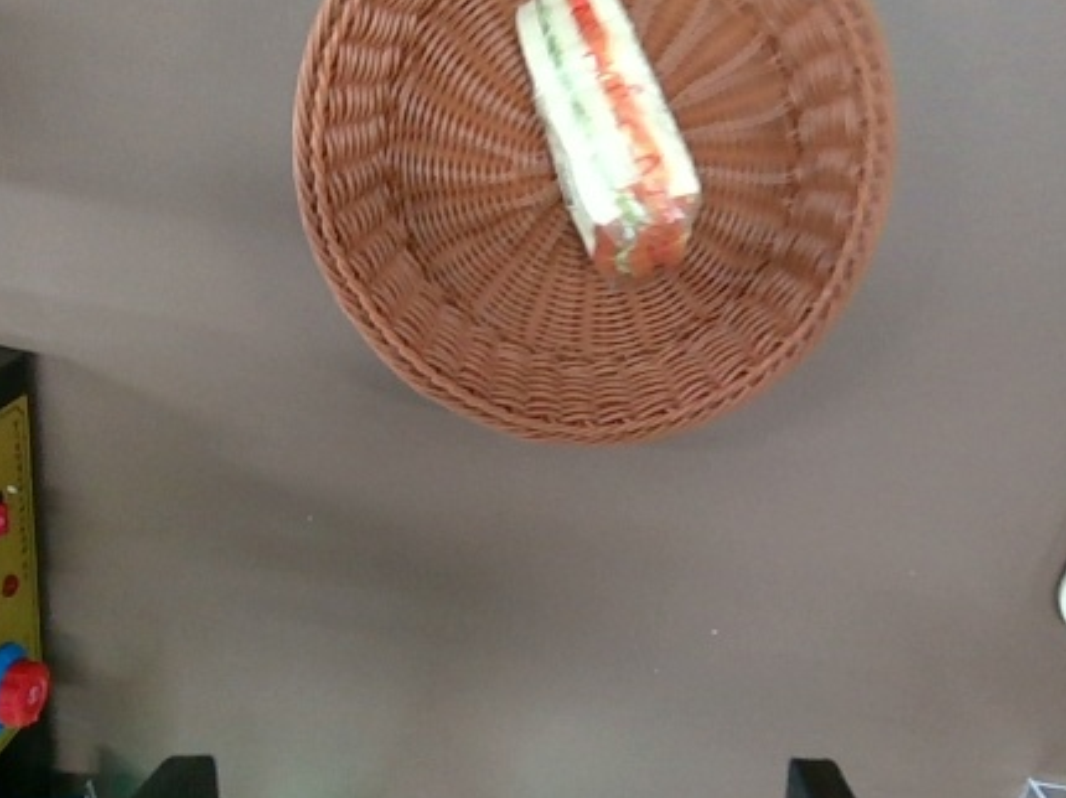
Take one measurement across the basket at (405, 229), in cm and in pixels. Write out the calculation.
Physical size ≈ 29.3 cm
Edges: (293, 149), (891, 149)
Size in pixels = 891 - 293 = 598 px
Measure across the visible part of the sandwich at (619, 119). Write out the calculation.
Physical size ≈ 5.5 cm
Edges: (550, 147), (665, 101)
Size in pixels = sqrt((665 - 550)^2 + (147 - 101)^2) = 124 px
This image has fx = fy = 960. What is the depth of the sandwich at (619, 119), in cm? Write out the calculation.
Distance = focal length * physical size / size in pixels = 960 * 5.5 / 124 = 42.6 cm
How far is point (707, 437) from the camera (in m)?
0.59
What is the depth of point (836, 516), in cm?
60.6
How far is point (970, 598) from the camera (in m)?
0.63
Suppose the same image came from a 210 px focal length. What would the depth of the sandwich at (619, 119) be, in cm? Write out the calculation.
Distance = focal length * physical size / size in pixels = 210 * 5.5 / 124 = 9.3 cm
